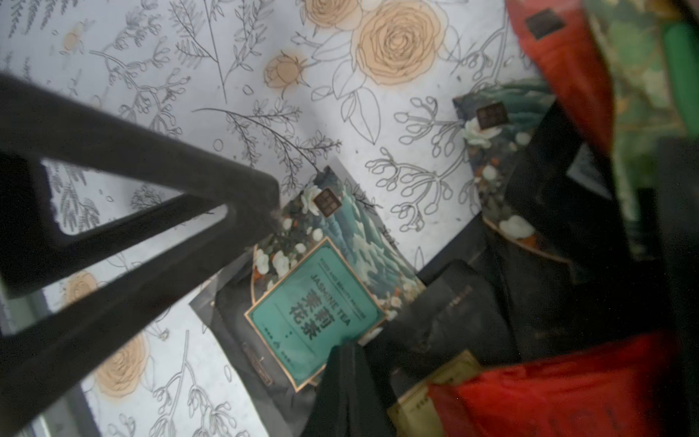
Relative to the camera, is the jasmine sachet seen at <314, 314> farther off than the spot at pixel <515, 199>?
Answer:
yes
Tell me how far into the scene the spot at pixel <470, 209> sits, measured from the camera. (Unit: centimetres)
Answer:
9.5 cm
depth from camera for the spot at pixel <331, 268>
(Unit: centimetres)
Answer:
10.4 cm
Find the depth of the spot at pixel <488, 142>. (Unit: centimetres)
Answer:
8.9 cm
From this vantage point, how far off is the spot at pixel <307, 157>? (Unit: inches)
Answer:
4.5 in
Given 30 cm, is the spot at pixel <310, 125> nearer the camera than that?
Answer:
yes
